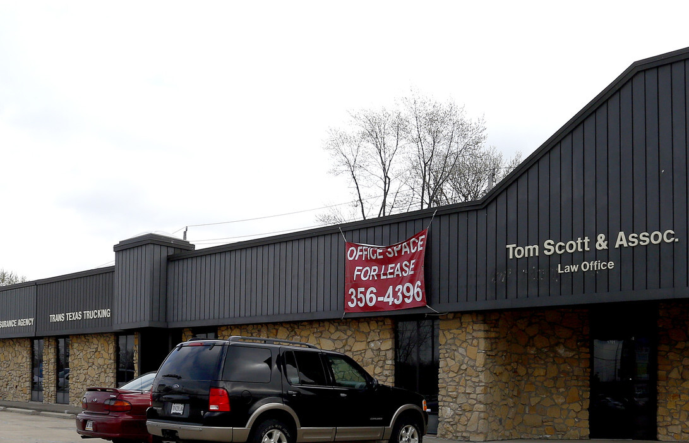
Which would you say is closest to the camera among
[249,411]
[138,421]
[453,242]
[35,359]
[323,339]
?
[249,411]

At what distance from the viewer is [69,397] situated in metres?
30.3

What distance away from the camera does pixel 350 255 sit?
19.2 meters

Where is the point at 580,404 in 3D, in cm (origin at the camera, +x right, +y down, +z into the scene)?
(514, 397, 1768)

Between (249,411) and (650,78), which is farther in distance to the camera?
(650,78)

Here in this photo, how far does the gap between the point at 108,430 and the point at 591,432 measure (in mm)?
10084

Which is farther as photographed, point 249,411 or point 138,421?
point 138,421

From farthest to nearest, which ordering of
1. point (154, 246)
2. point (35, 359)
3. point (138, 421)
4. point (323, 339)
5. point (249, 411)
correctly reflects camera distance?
point (35, 359)
point (154, 246)
point (323, 339)
point (138, 421)
point (249, 411)

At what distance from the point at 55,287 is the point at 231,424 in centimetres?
2112

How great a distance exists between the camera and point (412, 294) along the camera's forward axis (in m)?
17.7

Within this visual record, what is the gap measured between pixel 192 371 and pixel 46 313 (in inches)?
837

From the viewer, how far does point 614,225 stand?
1434cm

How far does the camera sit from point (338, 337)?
20.3 meters

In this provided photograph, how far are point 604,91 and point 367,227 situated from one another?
6.39m

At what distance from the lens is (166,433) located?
38.4 feet

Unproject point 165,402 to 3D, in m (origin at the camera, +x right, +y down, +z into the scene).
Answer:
(-2.61, 2.63, 11.90)

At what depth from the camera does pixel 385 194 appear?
4482cm

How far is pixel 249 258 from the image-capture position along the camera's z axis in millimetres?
22182

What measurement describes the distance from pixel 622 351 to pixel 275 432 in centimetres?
910

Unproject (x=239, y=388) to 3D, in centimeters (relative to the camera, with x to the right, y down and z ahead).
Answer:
(-147, 234, 1146)

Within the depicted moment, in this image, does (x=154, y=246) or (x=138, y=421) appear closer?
(x=138, y=421)

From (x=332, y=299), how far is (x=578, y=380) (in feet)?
19.4

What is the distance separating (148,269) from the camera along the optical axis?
24976 mm
